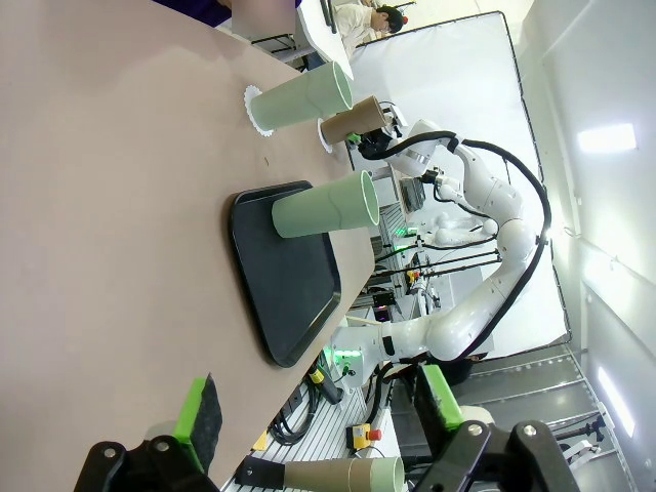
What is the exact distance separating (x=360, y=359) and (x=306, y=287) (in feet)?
1.563

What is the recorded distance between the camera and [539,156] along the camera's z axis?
3.451 metres

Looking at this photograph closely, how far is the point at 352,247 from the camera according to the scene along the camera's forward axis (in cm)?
97.4

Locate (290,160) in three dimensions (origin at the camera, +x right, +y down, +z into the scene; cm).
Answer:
(-6.9, -17.6, 71.3)

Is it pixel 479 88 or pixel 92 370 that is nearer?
pixel 92 370

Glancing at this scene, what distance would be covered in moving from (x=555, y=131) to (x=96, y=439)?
4362 mm

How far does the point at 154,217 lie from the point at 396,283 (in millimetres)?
2427

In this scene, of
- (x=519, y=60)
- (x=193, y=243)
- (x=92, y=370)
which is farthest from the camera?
(x=519, y=60)

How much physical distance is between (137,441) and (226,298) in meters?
0.209

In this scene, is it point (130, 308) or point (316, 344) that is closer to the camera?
point (130, 308)

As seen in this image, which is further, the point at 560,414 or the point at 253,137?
the point at 560,414

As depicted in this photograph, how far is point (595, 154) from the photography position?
9.043ft

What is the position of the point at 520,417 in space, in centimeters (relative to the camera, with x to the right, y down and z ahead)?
(200.9, 173.2, 321.1)

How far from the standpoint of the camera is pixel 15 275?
20.2 cm

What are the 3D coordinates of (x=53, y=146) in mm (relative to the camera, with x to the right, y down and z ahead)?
(-231, -88, 246)

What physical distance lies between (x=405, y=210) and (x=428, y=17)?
2592 millimetres

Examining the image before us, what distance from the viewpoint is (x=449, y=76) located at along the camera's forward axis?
10.076 feet

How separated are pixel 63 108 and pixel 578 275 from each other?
15.312 feet

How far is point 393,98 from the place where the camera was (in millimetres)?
3254

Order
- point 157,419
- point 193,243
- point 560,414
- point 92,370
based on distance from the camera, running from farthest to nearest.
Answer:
point 560,414 > point 193,243 > point 157,419 > point 92,370

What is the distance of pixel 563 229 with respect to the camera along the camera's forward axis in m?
3.611

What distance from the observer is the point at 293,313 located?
1.961 ft

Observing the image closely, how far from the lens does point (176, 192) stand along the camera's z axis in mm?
395
